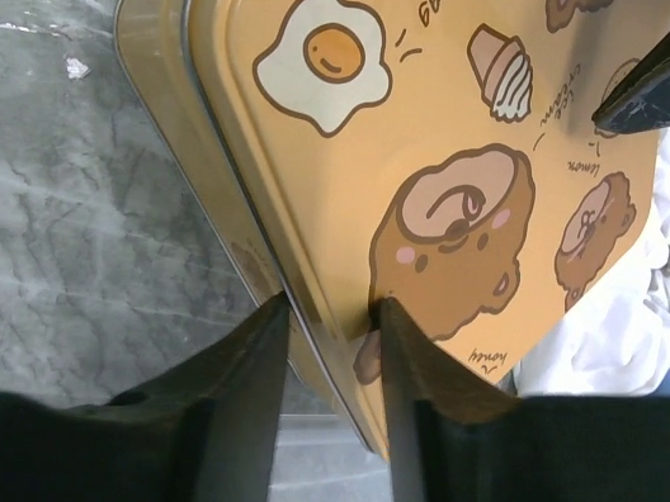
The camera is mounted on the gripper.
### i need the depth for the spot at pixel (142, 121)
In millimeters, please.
about 153 mm

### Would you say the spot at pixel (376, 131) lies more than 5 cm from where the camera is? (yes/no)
yes

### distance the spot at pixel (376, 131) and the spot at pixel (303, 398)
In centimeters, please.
about 14.9 cm

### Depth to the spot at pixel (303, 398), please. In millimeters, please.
about 230 mm

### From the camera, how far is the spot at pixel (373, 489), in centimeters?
about 28.7 cm

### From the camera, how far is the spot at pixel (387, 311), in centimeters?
about 12.8 cm

